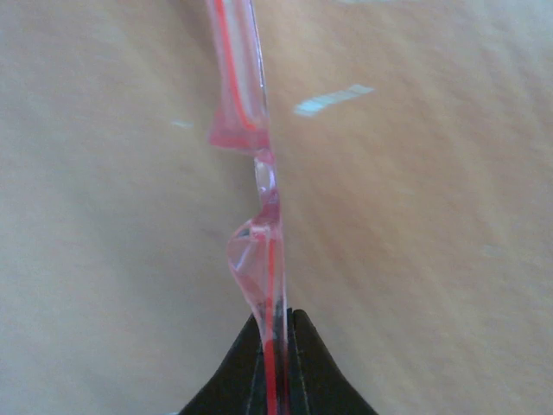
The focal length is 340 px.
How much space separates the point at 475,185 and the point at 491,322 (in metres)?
0.04

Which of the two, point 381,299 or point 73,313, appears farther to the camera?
point 73,313

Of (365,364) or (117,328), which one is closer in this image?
(365,364)

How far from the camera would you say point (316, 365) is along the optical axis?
6.3 cm

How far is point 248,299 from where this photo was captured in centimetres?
11.8

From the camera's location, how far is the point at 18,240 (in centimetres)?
14.0

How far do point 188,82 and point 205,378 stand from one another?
0.375 ft

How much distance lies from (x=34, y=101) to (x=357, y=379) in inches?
5.87

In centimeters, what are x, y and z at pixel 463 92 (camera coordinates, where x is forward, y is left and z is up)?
(8.3, -4.7, 2.9)

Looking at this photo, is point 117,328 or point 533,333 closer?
point 533,333

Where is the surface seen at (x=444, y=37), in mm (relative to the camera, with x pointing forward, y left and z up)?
(81, -41, 41)

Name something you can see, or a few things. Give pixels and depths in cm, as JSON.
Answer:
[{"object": "sunglasses", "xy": [260, 250], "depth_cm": 11.1}]

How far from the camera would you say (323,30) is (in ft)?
0.28

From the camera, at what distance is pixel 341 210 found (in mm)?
101

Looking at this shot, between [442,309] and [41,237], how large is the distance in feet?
0.50

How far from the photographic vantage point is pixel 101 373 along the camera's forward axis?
0.508ft

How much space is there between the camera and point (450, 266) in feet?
0.32

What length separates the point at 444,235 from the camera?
96mm
